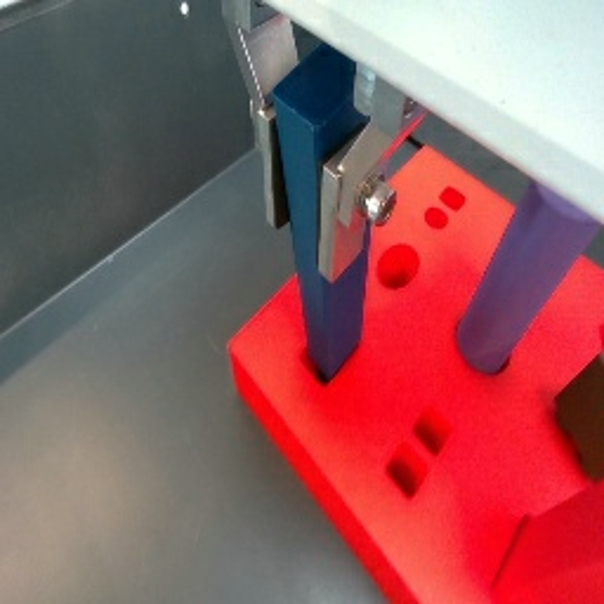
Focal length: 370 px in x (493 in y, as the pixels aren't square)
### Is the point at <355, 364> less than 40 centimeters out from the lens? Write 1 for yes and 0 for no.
1

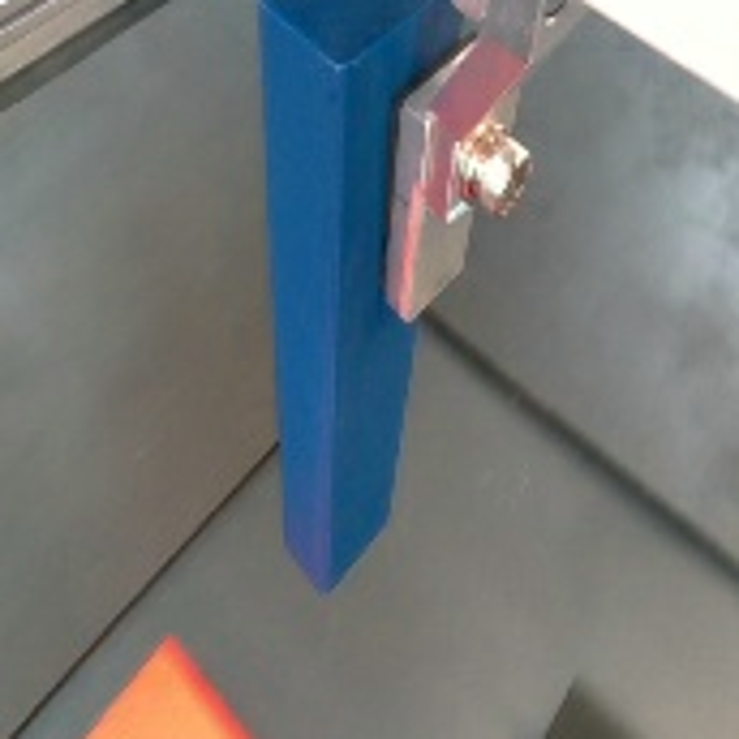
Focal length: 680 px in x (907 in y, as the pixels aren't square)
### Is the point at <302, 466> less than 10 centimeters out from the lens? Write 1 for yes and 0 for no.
0

